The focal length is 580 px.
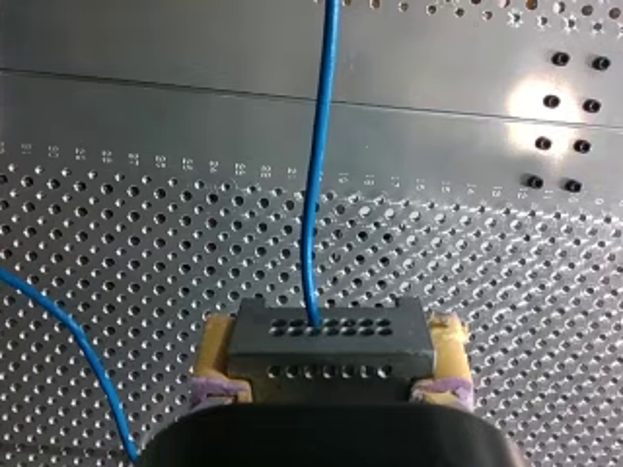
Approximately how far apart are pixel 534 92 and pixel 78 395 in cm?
44.5

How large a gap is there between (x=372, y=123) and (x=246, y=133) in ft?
0.313

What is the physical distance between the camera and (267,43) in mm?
427

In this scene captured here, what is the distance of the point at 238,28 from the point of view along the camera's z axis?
1.392 feet

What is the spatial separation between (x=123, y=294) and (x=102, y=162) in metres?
0.108

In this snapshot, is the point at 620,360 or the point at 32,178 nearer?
the point at 32,178

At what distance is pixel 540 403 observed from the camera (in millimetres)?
507

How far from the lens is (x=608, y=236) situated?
0.464 metres

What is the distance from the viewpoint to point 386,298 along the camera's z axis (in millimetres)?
482

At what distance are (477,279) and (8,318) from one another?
386 millimetres

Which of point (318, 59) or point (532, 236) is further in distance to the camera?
point (532, 236)

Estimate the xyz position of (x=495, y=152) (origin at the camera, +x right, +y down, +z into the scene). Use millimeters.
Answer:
(140, -62, 447)

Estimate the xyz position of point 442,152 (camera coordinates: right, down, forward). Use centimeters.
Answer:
(10.0, -6.2, 44.7)

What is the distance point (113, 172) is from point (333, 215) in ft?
0.564

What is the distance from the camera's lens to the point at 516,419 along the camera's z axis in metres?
0.511

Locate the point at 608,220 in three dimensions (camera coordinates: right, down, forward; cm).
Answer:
(23.5, -1.0, 46.1)

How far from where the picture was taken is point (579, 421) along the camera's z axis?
1.679 ft

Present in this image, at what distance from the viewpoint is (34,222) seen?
0.466m

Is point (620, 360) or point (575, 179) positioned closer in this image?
point (575, 179)

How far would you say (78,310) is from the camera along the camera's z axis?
48.5 cm

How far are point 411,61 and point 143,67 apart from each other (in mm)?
195
